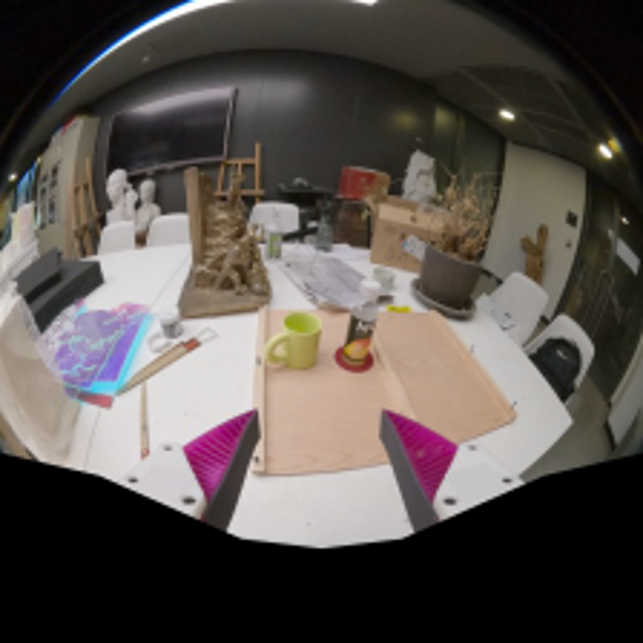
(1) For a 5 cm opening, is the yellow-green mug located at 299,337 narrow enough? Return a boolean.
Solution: false
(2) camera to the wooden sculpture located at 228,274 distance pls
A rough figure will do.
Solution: 66 cm
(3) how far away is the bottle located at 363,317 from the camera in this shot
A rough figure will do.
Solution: 49 cm
